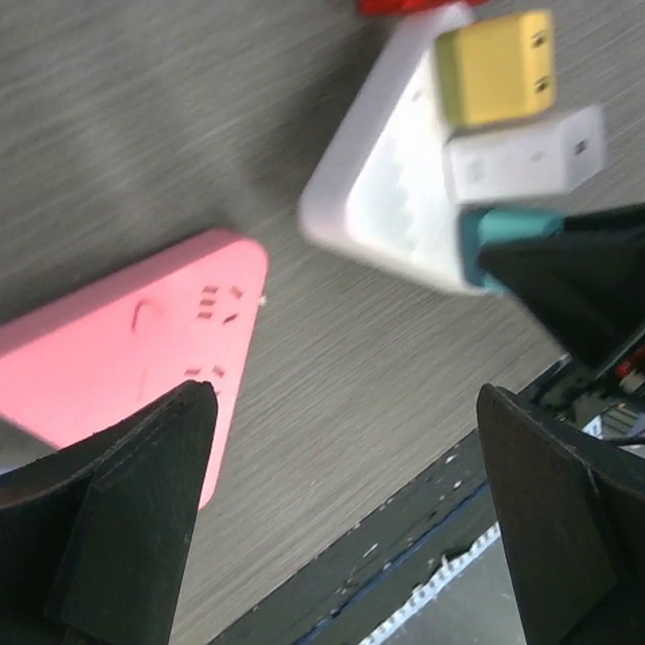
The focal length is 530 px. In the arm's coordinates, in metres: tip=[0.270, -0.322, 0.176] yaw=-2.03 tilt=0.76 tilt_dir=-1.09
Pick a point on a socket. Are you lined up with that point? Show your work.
Socket: pixel (70, 368)
Where the gripper would land if it went straight down: (218, 299)
Gap right in the image ≈ -0.067 m
Gap up in the image ≈ -0.021 m
Image right, in the arm's axes = (cos(yaw), sin(yaw)) = (cos(-2.03), sin(-2.03)) = (-0.443, -0.896)
Image up, in the arm's axes = (-sin(yaw), cos(yaw)) = (0.896, -0.443)
Move = gap right * image right + gap up * image up = -0.067 * (-0.443, -0.896) + (-0.021) * (0.896, -0.443) = (0.011, 0.069) m
New position = tip + move = (0.270, -0.322) + (0.011, 0.069) = (0.281, -0.253) m
Distance to move = sqrt(0.011^2 + 0.069^2) = 0.070 m
Lined up (within 0.02 m)? 0.070 >= 0.02, so no
